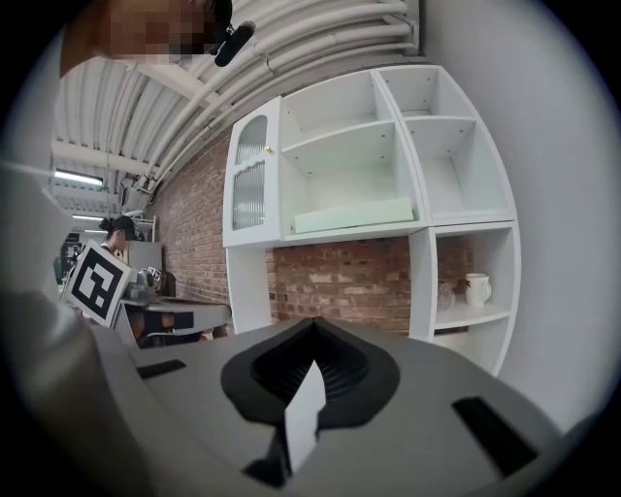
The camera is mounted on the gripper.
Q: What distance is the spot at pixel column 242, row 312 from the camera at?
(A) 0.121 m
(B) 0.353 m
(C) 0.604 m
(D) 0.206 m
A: C
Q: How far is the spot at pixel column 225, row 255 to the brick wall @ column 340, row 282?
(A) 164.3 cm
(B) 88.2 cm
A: B
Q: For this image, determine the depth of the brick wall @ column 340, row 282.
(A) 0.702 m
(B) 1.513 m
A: A
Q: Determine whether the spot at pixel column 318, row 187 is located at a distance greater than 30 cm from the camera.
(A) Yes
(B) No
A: A
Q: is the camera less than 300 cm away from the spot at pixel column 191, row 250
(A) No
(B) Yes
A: B
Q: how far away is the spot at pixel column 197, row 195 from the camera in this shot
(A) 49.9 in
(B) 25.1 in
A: A
